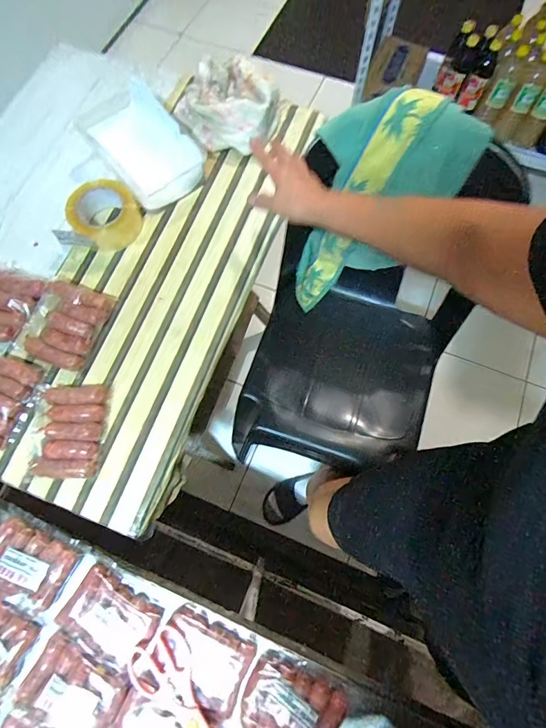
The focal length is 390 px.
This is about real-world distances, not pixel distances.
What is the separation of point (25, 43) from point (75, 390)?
6.656 feet

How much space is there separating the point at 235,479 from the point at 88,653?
2.463 feet

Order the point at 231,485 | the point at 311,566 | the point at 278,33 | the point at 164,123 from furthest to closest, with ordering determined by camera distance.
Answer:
the point at 278,33, the point at 231,485, the point at 311,566, the point at 164,123

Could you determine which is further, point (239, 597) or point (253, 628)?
point (239, 597)

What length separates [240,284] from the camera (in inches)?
26.41

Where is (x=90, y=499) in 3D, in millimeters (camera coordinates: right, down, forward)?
(-261, 195, 555)

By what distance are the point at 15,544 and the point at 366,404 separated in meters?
0.641

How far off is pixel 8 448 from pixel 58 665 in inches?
11.90

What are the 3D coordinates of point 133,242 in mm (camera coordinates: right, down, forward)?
(-247, -215, 688)

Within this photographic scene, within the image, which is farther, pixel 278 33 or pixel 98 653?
pixel 278 33

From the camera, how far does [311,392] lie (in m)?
0.813

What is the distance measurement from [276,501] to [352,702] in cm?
68.4

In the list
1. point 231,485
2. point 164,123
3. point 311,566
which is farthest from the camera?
point 231,485

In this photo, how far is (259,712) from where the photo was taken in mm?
506

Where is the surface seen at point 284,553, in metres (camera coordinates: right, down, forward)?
(0.034, 0.568, 1.160)

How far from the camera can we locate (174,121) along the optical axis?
0.691 metres

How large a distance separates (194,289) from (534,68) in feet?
4.620

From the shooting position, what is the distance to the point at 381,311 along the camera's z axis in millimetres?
871

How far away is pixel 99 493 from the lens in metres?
0.559

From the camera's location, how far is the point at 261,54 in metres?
1.846

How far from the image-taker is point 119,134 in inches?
28.54

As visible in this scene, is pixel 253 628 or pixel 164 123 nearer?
pixel 253 628

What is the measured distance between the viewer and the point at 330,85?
1.855 meters
